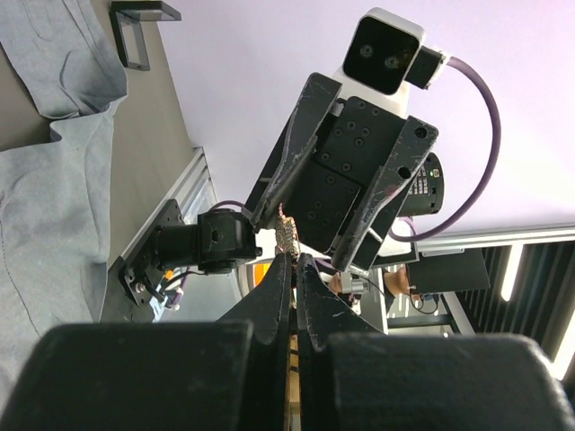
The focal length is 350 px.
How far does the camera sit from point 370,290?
105.1 cm

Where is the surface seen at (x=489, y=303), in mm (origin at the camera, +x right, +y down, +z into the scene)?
(1883, 831, 3325)

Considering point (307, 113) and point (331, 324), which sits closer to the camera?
point (331, 324)

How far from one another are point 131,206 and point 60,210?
0.461 ft

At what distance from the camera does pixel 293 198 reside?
0.742 ft

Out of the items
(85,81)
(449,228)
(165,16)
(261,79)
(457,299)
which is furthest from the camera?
(457,299)

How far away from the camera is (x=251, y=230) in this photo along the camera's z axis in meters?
0.50

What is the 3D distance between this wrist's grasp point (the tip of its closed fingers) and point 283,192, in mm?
36

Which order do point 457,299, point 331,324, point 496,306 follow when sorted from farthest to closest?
point 457,299 → point 496,306 → point 331,324

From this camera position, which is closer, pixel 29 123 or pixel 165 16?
pixel 29 123

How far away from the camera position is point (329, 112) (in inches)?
8.90

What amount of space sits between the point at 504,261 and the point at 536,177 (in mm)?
2778

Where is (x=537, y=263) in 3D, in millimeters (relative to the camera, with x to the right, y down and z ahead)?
(1895, 366, 2679)

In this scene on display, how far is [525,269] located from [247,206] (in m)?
3.26

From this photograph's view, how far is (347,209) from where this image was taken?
224 mm

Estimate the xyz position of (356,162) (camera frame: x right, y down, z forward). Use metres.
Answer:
(0.041, -0.034, 0.224)

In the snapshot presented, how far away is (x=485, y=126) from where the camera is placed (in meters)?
0.69

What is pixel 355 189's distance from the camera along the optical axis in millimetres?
224

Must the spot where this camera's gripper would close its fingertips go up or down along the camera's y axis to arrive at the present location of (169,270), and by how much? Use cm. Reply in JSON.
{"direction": "down", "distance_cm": 6.5}

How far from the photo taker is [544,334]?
2627 millimetres

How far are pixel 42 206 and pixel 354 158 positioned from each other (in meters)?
0.28

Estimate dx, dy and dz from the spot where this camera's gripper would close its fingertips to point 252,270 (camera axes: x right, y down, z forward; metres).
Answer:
(-0.111, 0.131, 0.816)

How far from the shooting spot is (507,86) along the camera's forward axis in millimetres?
644

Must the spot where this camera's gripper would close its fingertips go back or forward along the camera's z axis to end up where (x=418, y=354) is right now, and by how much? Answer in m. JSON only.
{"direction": "back", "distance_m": 0.117}

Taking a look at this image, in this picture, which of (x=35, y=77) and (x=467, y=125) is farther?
(x=467, y=125)

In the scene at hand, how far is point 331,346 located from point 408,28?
0.23 meters
